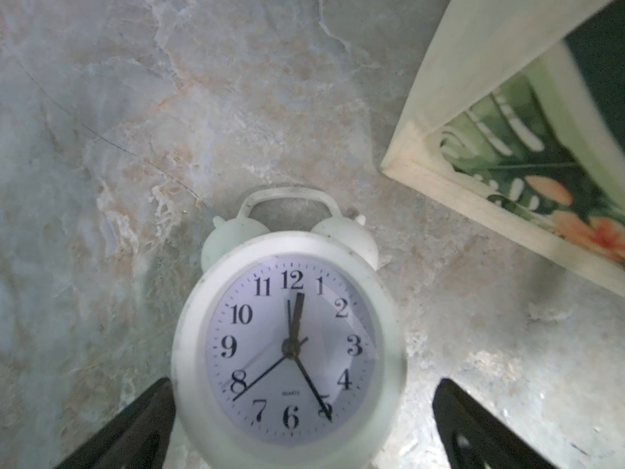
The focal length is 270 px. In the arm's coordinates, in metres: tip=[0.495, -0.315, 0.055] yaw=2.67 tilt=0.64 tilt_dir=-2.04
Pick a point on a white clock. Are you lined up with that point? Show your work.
White clock: pixel (290, 346)
Spot straight below the gripper: (304, 384)
Error right in the picture ~ -0.005 m
Error up in the picture ~ 0.012 m
Picture right, in the arm's axes = (cos(yaw), sin(yaw)) = (cos(2.67), sin(2.67)) = (-0.891, 0.454)
Picture up, in the arm's axes = (-sin(yaw), cos(yaw)) = (-0.454, -0.891)
Move = error right * picture right + error up * picture up = -0.005 * (-0.891, 0.454) + 0.012 * (-0.454, -0.891) = (-0.001, -0.013) m
Goal = tip + move = (0.495, -0.315) + (-0.001, -0.013) = (0.494, -0.328) m
Distance to move = sqrt((-0.001)**2 + (-0.013)**2) = 0.013 m
Lined up (within 0.02 m)? 0.013 < 0.02, so yes
